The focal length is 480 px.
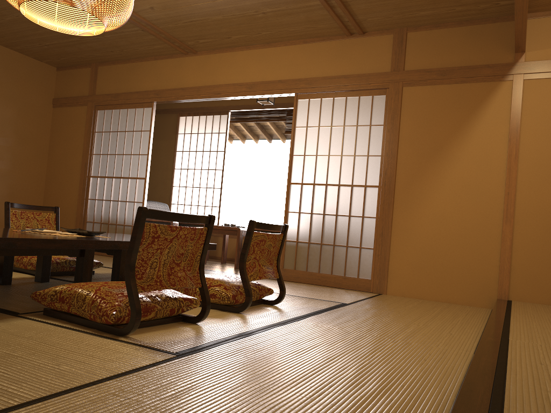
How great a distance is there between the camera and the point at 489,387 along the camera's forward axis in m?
1.38

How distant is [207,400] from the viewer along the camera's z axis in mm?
1340

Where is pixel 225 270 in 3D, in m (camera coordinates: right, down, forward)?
(-0.58, 0.62, 5.47)

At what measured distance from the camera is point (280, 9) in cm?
433

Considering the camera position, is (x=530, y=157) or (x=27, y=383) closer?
(x=27, y=383)

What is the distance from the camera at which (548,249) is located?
3.83 m

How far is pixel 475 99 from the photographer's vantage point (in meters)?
4.16

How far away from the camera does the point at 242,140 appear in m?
9.11

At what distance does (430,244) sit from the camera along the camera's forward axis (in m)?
4.24

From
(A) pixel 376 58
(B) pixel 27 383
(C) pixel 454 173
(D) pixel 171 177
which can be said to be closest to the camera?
(B) pixel 27 383

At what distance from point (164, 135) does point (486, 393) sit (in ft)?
23.7

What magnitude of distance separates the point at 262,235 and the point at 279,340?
0.85m

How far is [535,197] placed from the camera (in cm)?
390

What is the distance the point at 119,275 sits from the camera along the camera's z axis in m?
2.97

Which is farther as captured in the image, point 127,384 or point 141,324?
point 141,324

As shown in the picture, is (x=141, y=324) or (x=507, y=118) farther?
(x=507, y=118)

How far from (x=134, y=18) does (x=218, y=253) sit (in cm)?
358

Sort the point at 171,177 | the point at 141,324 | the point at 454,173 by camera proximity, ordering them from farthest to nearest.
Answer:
the point at 171,177
the point at 454,173
the point at 141,324

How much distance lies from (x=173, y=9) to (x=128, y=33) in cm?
92

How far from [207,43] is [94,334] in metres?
4.07

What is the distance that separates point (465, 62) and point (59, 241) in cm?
362

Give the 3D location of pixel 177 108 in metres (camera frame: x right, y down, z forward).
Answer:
(-1.60, -1.74, 7.76)

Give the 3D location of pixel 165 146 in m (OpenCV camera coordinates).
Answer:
(-1.81, -1.15, 7.85)
